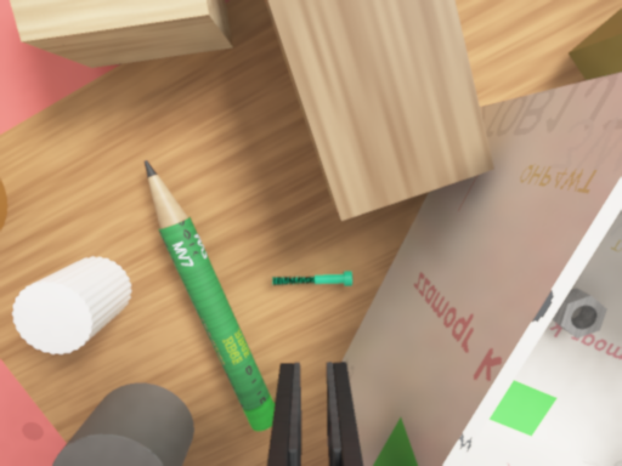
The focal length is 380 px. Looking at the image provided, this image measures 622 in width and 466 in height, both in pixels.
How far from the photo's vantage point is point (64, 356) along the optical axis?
0.162 meters

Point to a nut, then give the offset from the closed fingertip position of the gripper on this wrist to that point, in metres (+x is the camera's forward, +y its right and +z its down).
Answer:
[586, 316], offset (0.047, 0.111, -0.013)

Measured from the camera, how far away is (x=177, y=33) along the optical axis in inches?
4.47

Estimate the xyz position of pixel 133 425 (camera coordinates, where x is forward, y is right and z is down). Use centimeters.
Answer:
(14.2, -6.7, 7.2)

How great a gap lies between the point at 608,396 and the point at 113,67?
244mm

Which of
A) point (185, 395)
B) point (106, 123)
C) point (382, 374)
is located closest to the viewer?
point (382, 374)

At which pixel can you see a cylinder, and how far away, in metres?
(133, 430), 0.140 metres

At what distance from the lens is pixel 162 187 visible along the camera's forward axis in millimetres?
139

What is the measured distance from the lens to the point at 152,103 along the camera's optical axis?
0.140 m

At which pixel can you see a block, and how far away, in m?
(383, 96), 0.100 m

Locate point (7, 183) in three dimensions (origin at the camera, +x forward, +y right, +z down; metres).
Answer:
(0.146, -0.117, -0.019)

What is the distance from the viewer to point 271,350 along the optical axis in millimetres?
163

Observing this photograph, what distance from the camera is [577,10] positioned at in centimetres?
13.5

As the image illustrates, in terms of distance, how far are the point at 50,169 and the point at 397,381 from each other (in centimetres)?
14.7

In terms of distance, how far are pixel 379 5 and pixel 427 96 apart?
0.026 m

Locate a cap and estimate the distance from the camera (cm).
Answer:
[71, 305], 12.6 cm

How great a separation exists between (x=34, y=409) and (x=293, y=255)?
0.447ft

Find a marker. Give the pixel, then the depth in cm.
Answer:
[211,305], 14.5 cm

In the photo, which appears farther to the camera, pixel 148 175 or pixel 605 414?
pixel 605 414

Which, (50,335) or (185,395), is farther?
(185,395)

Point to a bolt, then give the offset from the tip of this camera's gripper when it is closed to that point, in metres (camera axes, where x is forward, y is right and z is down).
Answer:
(316, 279), offset (0.044, 0.001, -0.028)

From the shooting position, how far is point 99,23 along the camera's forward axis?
10.3 centimetres

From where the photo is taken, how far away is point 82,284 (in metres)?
0.130
